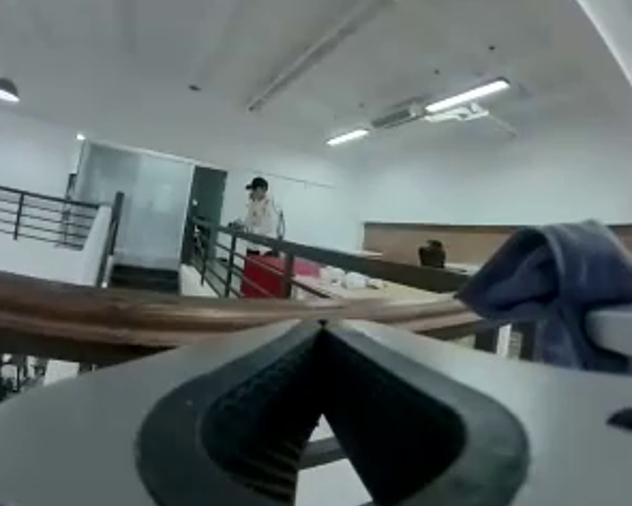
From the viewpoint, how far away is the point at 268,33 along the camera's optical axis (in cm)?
396.8

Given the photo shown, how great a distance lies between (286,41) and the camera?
414.7 cm

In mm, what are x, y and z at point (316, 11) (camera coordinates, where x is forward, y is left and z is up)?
(3375, 9, 3025)

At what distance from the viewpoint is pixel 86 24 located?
386.2cm

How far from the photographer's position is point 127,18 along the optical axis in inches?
146.44

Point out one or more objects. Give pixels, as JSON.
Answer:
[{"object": "cloth", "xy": [553, 269]}]

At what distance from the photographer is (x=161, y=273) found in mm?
6156

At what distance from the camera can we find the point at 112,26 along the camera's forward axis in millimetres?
3949

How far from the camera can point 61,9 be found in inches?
134.03

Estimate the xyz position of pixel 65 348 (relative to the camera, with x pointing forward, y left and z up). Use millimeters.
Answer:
(322, 274, -121)

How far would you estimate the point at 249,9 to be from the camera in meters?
3.443
